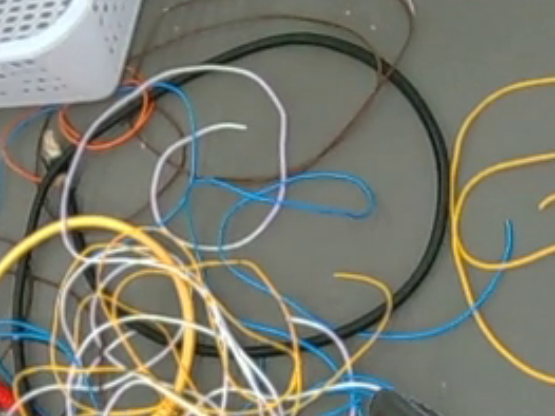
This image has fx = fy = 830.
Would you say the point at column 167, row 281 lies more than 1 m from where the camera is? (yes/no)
no
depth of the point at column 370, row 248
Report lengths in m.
0.454
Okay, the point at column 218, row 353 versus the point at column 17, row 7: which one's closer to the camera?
point at column 218, row 353
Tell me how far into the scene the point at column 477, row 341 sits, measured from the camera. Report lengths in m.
0.416
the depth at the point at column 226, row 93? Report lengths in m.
0.531
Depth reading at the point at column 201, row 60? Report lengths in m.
0.550
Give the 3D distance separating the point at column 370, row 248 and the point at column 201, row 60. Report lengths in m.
0.181
